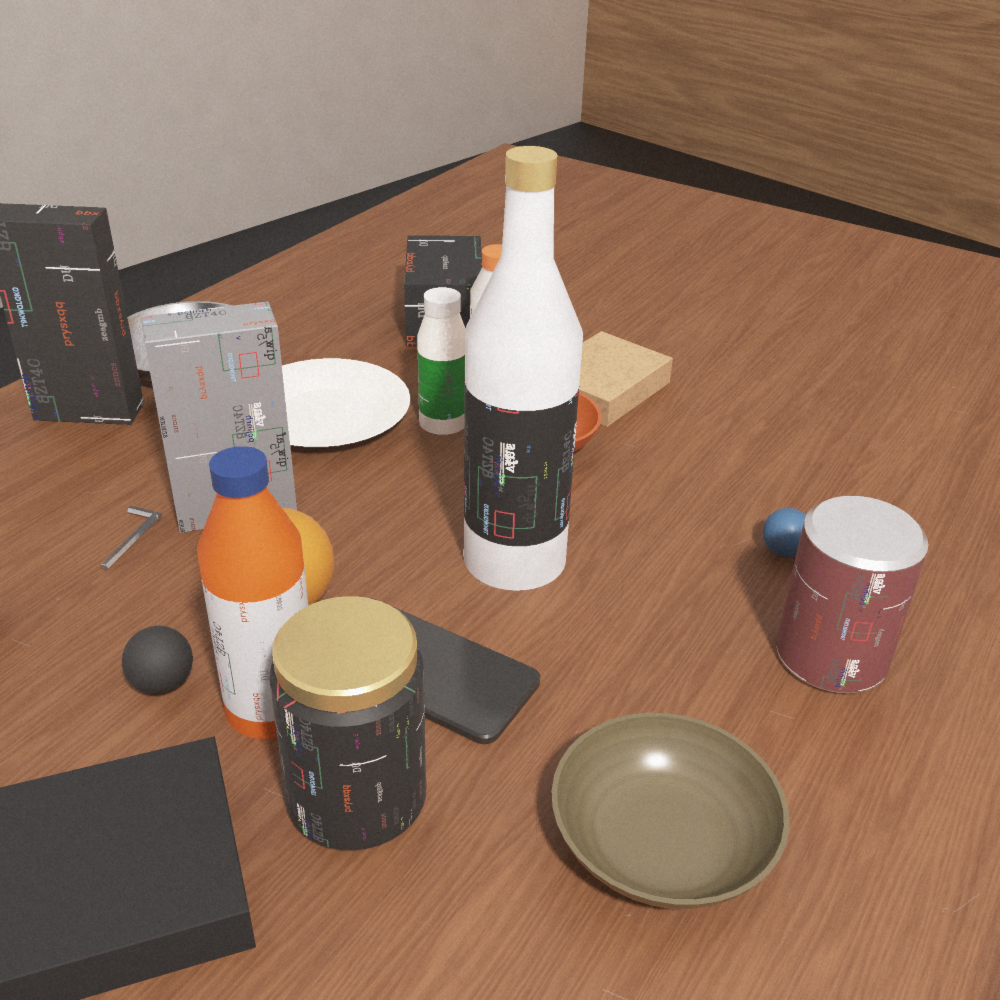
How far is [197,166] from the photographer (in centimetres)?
341.2

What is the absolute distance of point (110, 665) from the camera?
716 millimetres

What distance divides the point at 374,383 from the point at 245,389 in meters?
0.229

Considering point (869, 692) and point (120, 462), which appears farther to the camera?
point (120, 462)

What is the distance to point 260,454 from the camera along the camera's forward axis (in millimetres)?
590

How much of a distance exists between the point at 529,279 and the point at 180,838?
1.221ft

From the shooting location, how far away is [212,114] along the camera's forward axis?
3373mm

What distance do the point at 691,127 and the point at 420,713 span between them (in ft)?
13.523

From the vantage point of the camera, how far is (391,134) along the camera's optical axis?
3933 millimetres

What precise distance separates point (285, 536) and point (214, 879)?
180 millimetres

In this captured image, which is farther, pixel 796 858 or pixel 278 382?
pixel 278 382

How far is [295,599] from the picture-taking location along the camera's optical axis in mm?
623

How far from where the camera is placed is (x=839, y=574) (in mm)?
657

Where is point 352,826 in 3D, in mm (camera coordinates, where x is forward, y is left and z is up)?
(586, 79, -174)

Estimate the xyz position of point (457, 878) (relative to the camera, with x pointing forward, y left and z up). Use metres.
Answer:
(0.593, 0.023, -0.204)

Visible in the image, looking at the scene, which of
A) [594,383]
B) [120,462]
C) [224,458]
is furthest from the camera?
[594,383]

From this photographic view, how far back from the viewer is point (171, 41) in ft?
10.420
